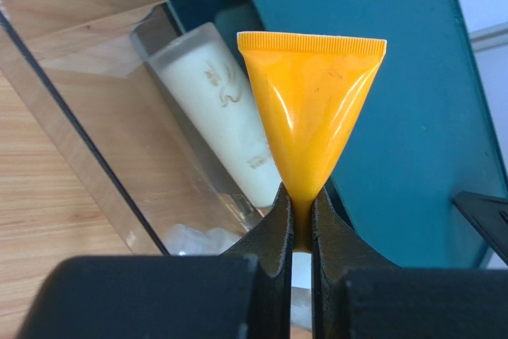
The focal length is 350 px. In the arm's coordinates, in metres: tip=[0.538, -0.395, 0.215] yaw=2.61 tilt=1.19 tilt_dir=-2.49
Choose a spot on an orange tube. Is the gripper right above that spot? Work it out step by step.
Orange tube: pixel (311, 112)
Spot straight below the gripper: (148, 197)
Offset right in the picture ≈ -0.027 m (measured parallel to the ground, though from here the point appears right of the landing spot)
Offset up in the picture ≈ 0.025 m
Picture right, in the arm's axes = (cos(yaw), sin(yaw)) = (cos(2.61), sin(2.61)) = (-0.862, 0.507)
Picture up, in the arm's axes = (-sin(yaw), cos(yaw)) = (-0.507, -0.862)
Move = offset right × picture right + offset up × picture up = -0.027 × (-0.862, 0.507) + 0.025 × (-0.507, -0.862) = (0.011, -0.035) m
Target = tip + move = (0.538, -0.395) + (0.011, -0.035) = (0.549, -0.430) m
Distance to move = √(0.011² + (-0.035)²) = 0.037 m
Lined up (within 0.02 m)? 0.037 ≥ 0.02, so no
